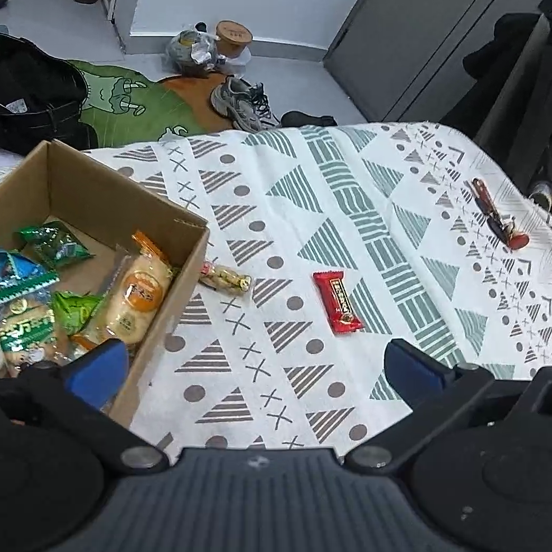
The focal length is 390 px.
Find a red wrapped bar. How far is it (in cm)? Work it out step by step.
Position in the image: (338, 301)
Edges: (326, 271), (349, 332)
Span in pixels = √((349 - 326)² + (332 - 271)²) = 65 px
Actual span ≈ 6.8 cm
Depth = focal length · actual span / span in pixels = 390 · 6.8 / 65 = 40.8 cm
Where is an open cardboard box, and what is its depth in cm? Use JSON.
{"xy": [92, 184], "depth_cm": 28.9}
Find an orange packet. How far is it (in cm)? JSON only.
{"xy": [137, 295], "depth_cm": 27.5}
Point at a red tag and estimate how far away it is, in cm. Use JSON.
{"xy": [499, 218], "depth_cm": 59.4}
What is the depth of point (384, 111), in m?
1.46
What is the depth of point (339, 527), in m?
0.04
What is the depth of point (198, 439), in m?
0.28
